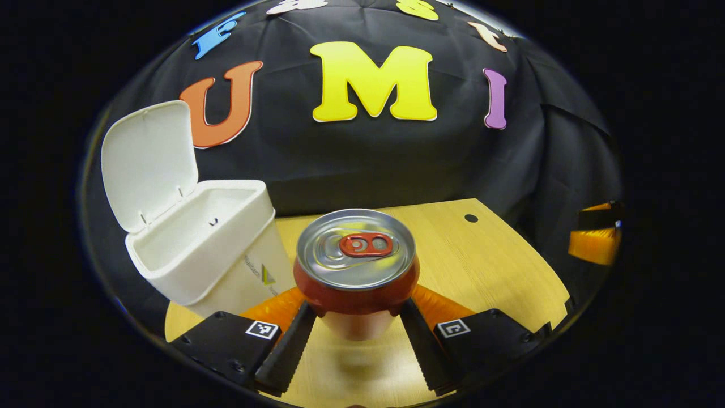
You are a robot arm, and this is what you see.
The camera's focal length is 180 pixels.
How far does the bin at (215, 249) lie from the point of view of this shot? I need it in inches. around 4.5 inches
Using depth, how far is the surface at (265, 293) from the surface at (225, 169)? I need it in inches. around 17.4 inches
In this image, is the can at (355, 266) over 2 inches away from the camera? yes
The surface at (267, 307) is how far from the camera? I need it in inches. around 3.5 inches
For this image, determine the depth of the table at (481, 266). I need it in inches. around 14.6 inches
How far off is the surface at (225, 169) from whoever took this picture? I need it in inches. around 16.3 inches
